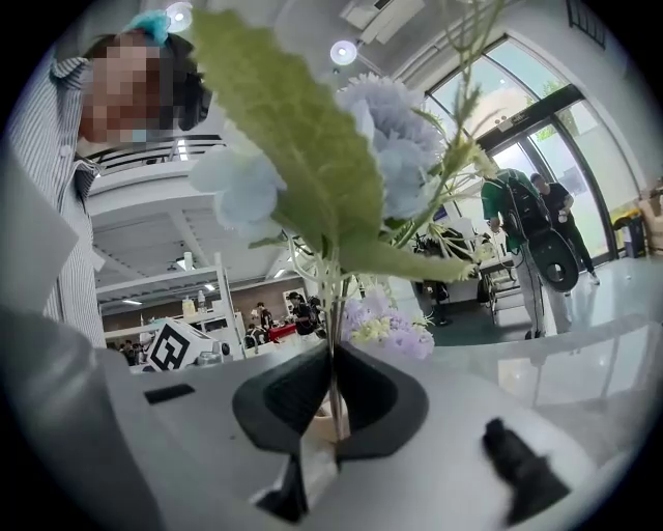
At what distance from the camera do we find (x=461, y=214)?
2516 millimetres

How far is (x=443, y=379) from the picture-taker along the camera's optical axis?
13.16 inches

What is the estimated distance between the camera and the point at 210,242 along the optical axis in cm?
272.4

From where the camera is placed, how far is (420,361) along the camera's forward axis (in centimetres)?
47.1

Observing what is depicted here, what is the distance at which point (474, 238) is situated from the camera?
6.751ft

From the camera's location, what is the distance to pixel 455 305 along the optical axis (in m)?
2.68

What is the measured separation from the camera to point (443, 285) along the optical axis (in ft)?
7.42

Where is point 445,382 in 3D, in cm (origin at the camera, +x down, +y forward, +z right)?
(32.7, 31.9, 31.2)

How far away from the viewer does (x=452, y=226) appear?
236.9 cm

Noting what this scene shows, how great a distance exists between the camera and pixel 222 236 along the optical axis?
2.73 meters
